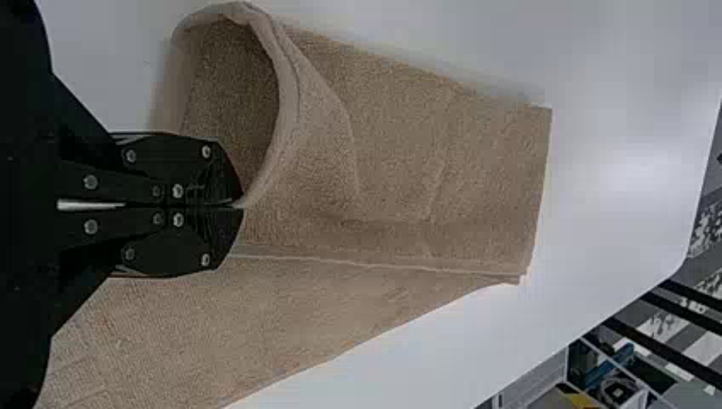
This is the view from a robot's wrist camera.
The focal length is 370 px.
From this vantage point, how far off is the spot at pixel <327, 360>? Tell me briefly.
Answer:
Roughly 12.8 inches from the viewpoint.
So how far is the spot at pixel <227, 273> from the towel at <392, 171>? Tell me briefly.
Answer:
Around 5.7 inches.
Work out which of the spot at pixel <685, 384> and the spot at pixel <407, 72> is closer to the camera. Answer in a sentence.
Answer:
I'd say the spot at pixel <407, 72>.
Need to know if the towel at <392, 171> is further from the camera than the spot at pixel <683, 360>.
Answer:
Nope.
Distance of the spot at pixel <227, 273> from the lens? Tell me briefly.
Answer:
10.1 inches.
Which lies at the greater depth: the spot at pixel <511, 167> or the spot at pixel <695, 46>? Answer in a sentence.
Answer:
It would be the spot at pixel <695, 46>.
